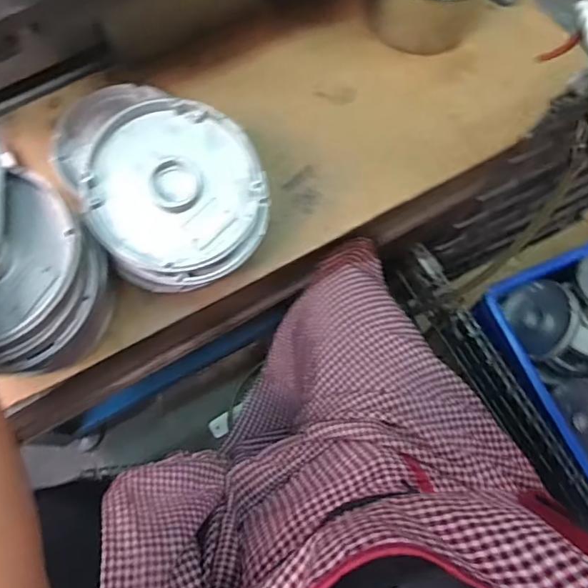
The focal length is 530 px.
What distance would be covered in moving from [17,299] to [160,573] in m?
0.255

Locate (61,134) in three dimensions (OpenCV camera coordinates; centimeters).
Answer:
(-23.8, -16.3, 54.4)

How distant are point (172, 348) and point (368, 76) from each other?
448 millimetres

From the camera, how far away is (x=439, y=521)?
300 millimetres

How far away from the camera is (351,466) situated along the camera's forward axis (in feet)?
1.687

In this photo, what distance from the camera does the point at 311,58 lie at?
0.600 meters

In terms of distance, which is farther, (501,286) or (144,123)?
(501,286)

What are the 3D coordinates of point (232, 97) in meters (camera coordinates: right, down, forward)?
(-0.067, -0.213, 0.577)

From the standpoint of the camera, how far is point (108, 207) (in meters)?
0.428

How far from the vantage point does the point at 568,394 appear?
0.914 metres

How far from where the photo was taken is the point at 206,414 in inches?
45.07

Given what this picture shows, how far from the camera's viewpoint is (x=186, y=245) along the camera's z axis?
43.4 centimetres

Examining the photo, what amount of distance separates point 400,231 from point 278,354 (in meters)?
0.255

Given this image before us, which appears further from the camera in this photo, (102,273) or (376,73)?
(376,73)

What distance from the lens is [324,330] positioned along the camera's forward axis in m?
0.636

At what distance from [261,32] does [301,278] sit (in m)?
0.319

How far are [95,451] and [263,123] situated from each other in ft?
3.171

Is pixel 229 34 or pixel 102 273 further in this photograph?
pixel 229 34

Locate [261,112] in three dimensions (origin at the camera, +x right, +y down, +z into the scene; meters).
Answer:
(-0.035, -0.195, 0.574)

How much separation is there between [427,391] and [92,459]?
947mm

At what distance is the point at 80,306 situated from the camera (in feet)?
1.340

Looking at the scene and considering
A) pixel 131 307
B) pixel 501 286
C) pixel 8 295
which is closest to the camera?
pixel 8 295

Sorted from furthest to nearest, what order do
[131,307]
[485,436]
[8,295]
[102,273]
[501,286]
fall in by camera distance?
[501,286] > [485,436] > [131,307] > [102,273] > [8,295]
